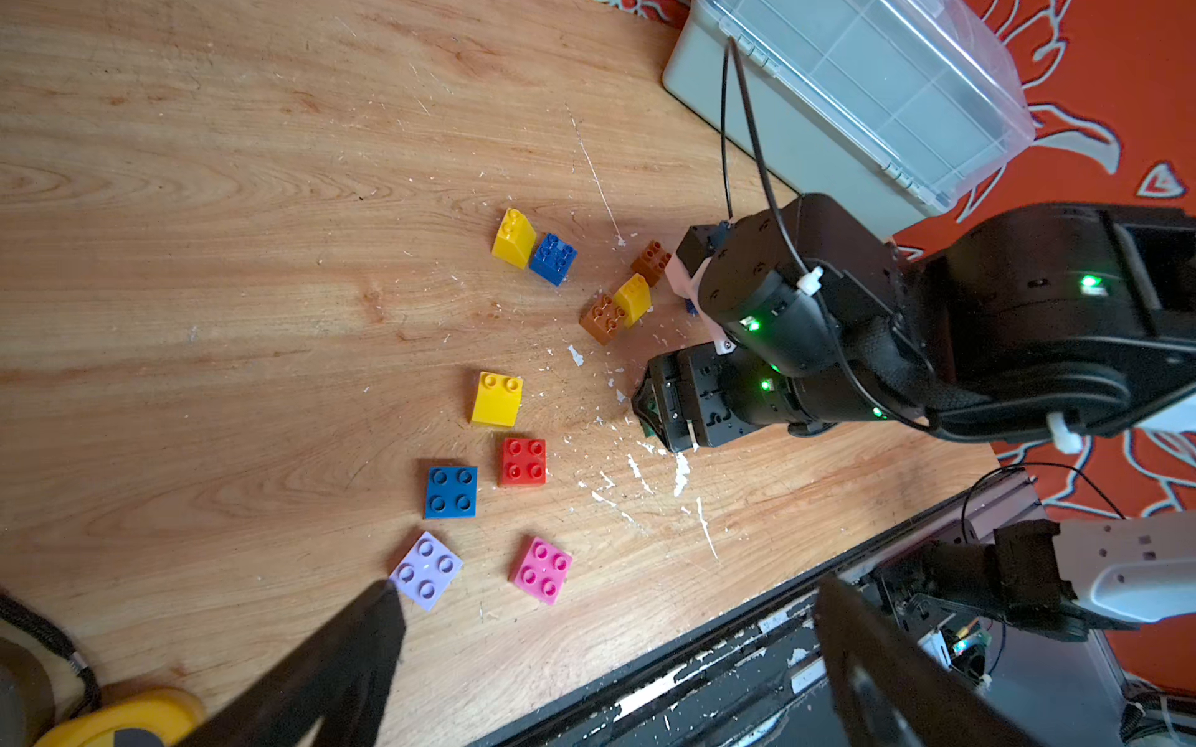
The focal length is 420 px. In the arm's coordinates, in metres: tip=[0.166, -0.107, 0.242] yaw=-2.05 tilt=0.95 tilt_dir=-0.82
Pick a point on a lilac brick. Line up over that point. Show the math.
Lilac brick: at (427, 571)
Going straight down, the gripper lands at: (466, 568)
Offset right in the image ≈ -0.025 m
Offset up in the image ≈ -0.001 m
Image right, in the arm's axes = (cos(yaw), sin(yaw)) = (cos(-2.05), sin(-2.05)) = (-0.461, -0.887)
Image up, in the arm's axes = (-sin(yaw), cos(yaw)) = (0.887, -0.461)
Move = offset right × image right + offset up × image up = -0.025 × (-0.461, -0.887) + (-0.001) × (0.887, -0.461) = (0.011, 0.023) m
Target = tip + move = (0.166, -0.107) + (0.011, 0.023) = (0.177, -0.084) m
Length of the move = √(0.011² + 0.023²) = 0.025 m
Already lined up (within 0.02 m)? 0.025 ≥ 0.02, so no
